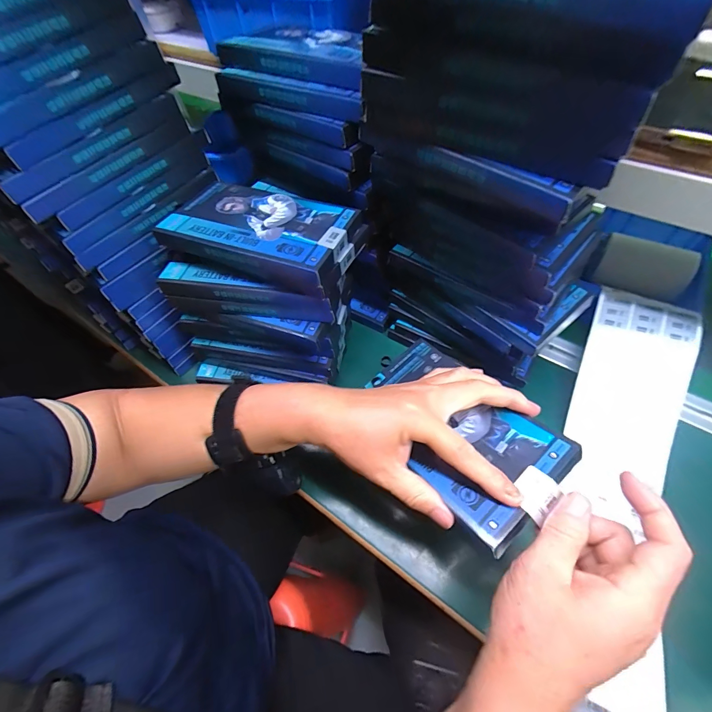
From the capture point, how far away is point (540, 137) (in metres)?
0.21

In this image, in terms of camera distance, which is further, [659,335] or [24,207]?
[659,335]

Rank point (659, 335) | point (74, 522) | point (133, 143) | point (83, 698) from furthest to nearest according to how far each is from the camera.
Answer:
point (659, 335), point (133, 143), point (74, 522), point (83, 698)

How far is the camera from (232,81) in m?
0.35

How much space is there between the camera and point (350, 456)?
252 mm

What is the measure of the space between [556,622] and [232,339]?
355 mm

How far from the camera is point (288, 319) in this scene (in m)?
0.34

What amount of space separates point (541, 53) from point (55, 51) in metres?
0.33

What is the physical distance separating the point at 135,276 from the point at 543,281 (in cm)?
38.3

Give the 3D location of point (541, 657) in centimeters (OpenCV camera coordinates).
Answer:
(9.4, 15.3, 17.6)

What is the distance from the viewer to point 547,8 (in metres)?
0.16

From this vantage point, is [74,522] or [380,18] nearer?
[380,18]

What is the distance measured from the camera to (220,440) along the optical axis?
0.29 m

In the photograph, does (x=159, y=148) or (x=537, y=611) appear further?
(x=159, y=148)

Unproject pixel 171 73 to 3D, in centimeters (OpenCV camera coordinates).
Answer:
(-16.8, -25.8, 31.7)

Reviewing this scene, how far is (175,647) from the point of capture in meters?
0.23

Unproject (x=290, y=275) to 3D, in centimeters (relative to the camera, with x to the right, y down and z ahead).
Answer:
(-5.6, -6.9, 29.7)

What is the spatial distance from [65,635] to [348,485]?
0.26 m

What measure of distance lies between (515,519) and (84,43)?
18.24 inches

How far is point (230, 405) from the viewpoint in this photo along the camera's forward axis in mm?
291

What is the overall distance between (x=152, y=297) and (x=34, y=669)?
0.30m

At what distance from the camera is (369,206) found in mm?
352

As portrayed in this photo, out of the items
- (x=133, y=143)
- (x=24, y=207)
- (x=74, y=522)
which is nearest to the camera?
(x=74, y=522)
